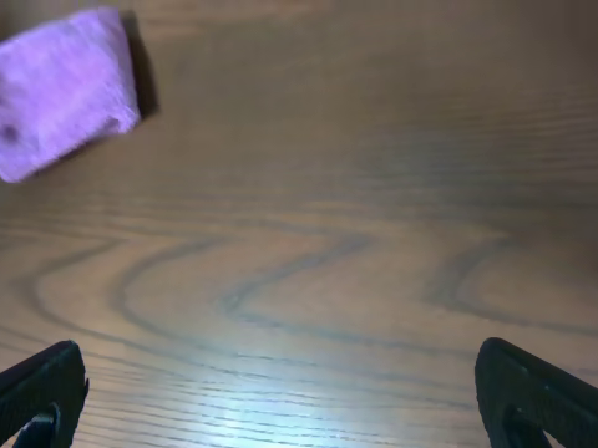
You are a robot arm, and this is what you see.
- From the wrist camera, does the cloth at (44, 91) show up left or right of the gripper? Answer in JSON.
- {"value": "left"}
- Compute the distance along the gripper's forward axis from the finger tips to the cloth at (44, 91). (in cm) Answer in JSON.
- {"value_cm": 28.6}
